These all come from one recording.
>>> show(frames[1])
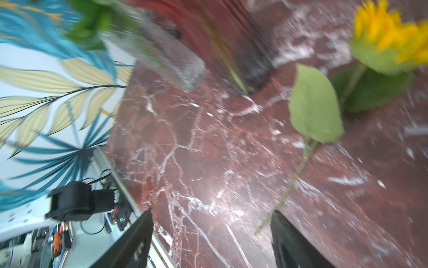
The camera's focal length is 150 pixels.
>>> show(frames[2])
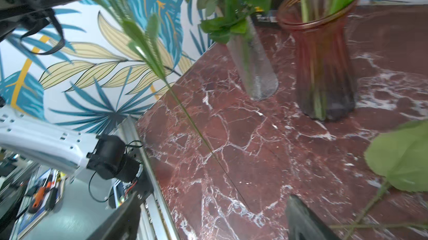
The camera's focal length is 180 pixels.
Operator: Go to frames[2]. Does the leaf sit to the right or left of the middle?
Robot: right
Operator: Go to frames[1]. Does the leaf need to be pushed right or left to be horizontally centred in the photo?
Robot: left
